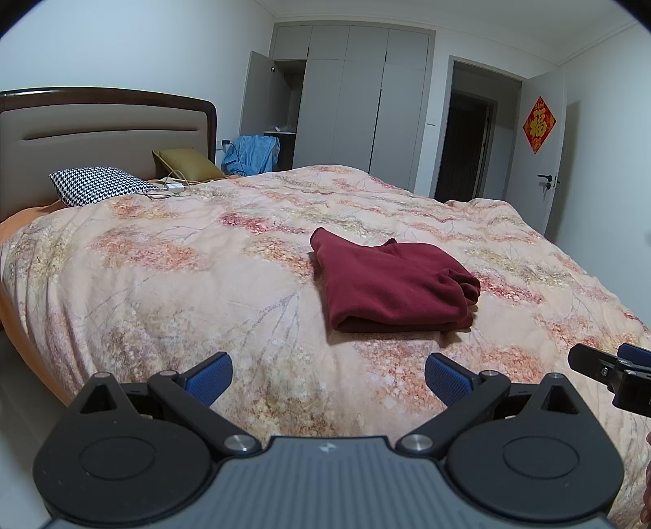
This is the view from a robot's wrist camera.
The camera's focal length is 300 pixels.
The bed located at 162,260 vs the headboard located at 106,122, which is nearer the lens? the bed
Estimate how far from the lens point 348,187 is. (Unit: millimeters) 1612 millimeters
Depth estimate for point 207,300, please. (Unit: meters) 0.364 meters
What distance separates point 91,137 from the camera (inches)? 40.2 inches
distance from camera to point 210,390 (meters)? 0.112 meters
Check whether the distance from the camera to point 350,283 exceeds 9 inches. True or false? true
